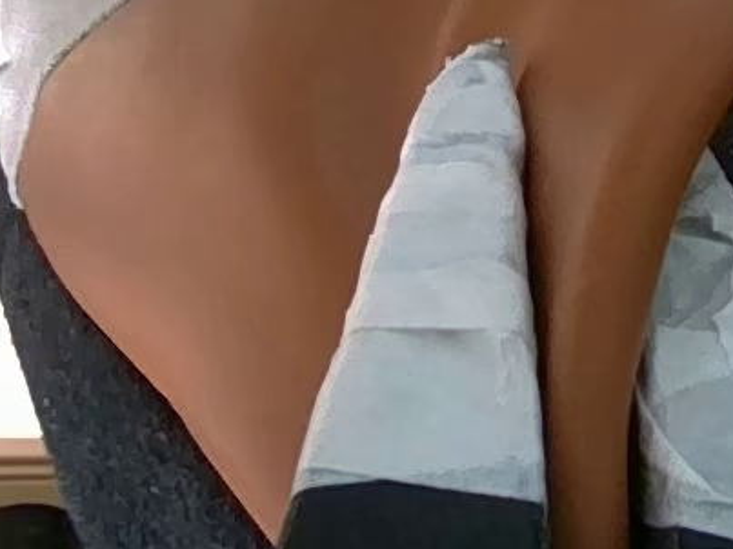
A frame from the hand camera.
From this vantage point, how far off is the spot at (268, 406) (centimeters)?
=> 16.0cm
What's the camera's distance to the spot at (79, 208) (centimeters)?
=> 20.3cm
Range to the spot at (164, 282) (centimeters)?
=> 18.3cm
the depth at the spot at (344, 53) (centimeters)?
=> 16.1cm
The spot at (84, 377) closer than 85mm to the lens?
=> No
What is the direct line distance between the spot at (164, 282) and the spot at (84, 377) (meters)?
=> 0.030m
